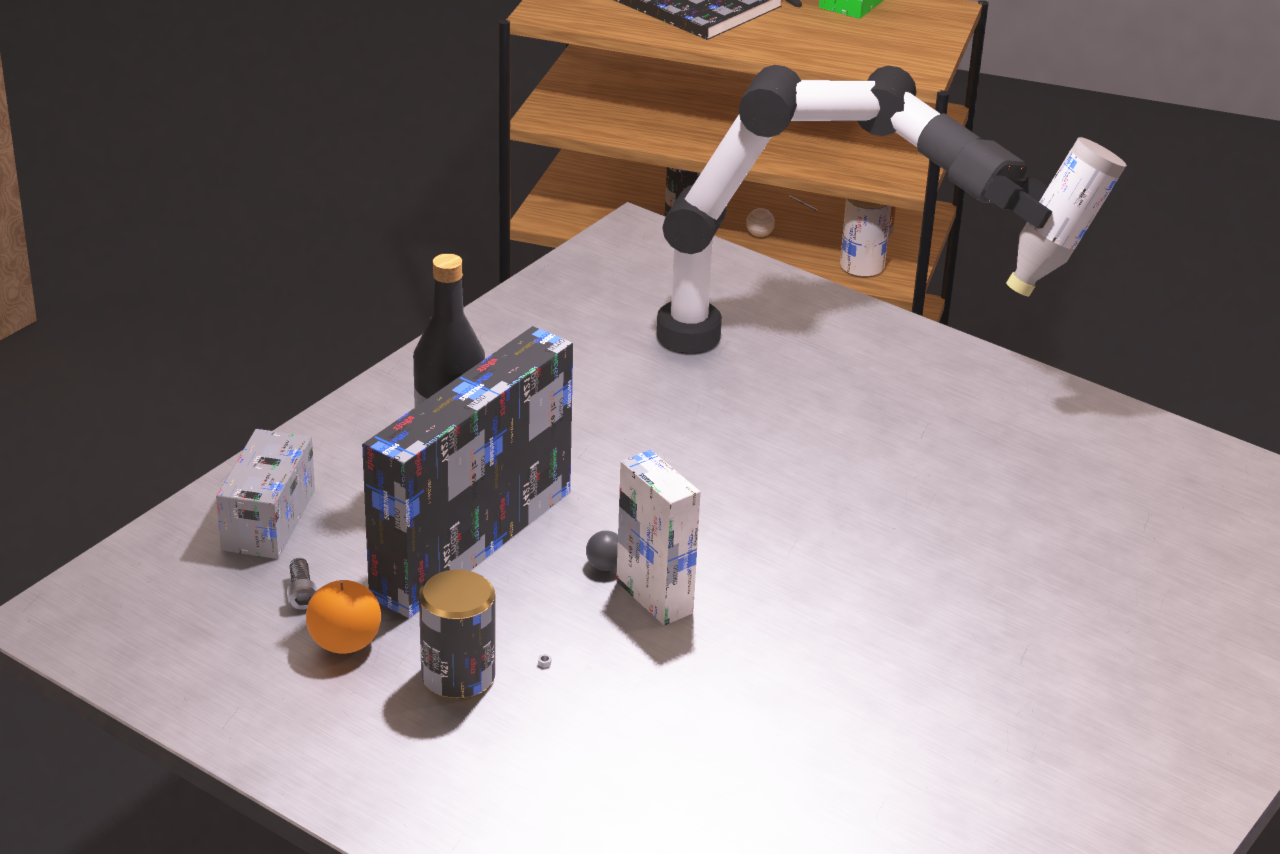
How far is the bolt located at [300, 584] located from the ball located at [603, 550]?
0.32 metres
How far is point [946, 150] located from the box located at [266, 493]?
0.86 metres
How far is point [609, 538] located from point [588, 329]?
0.48 metres
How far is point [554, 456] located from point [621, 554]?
0.16 metres
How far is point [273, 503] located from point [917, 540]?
0.69 metres
